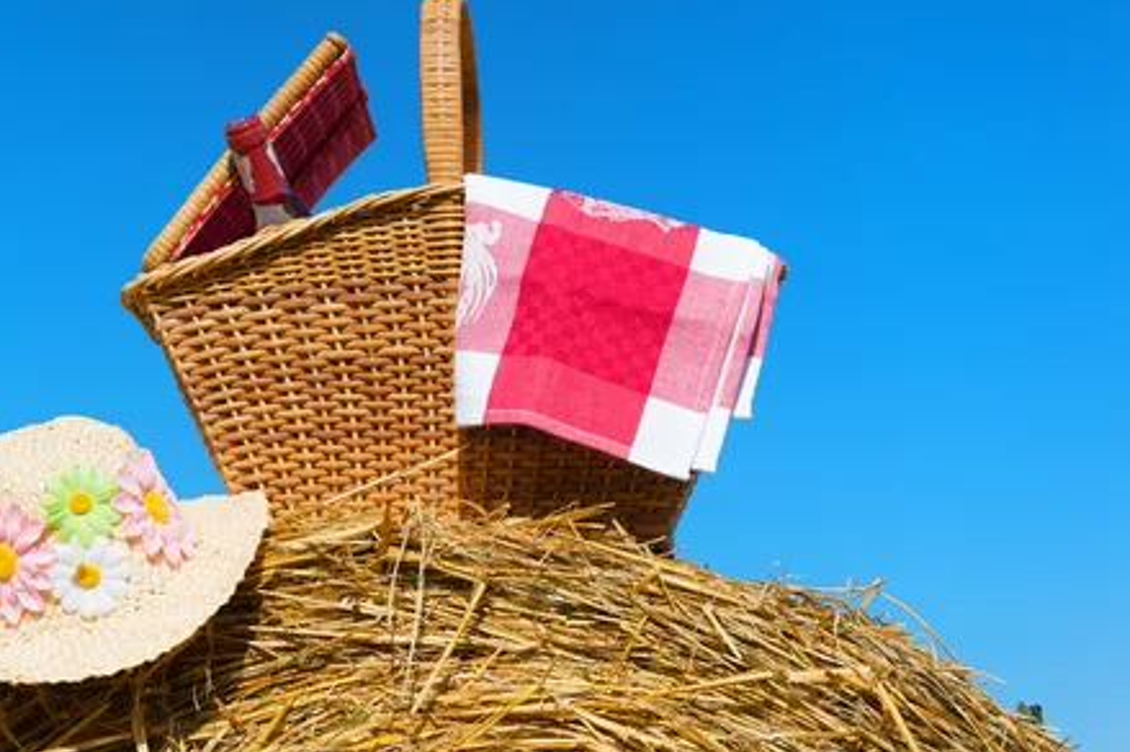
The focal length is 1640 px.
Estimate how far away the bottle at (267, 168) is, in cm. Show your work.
Opposite edges: (240, 117), (284, 224)
Real size ≈ 18.3 cm
Size in the image = √((284 − 240)² + (224 − 117)²) = 116 px
Distance from the camera = focal length × real size / size in the image = 1640 × 18.3 / 116 = 258.7 cm
